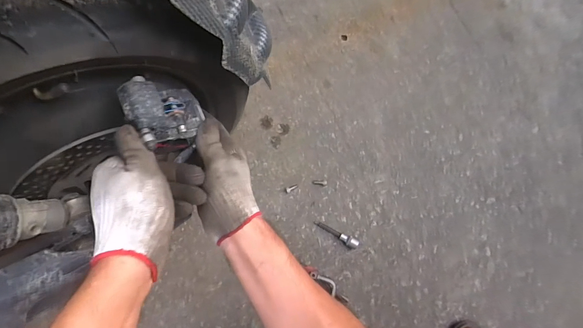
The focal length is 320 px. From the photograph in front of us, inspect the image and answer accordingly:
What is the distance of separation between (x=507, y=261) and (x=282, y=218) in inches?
19.11

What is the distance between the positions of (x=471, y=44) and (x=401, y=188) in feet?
1.533

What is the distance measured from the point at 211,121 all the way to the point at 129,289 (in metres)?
0.187

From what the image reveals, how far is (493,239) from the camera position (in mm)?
685

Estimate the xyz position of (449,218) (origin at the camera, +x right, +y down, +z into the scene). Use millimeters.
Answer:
(343, 119, 687)

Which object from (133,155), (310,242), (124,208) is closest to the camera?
(124,208)

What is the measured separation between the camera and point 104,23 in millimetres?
256

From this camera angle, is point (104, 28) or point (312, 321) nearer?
point (104, 28)

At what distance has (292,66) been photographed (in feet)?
2.550

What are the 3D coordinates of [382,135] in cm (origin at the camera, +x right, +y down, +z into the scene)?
(21.2, -6.5, 73.8)

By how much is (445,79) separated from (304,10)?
401mm

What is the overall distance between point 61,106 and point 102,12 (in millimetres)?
122

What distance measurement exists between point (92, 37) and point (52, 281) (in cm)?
23.9

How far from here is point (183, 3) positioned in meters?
0.248

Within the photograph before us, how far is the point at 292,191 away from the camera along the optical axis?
0.684 metres

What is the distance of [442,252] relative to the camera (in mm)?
666

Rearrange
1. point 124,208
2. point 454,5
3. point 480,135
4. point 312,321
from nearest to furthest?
point 124,208 < point 312,321 < point 480,135 < point 454,5

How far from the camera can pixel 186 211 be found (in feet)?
1.012

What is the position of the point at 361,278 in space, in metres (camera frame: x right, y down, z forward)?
(0.143, 0.234, 0.646)

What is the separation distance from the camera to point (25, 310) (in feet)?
1.018

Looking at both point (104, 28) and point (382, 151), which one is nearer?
point (104, 28)

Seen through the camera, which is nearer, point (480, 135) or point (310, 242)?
point (310, 242)

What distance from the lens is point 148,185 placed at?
0.847 feet
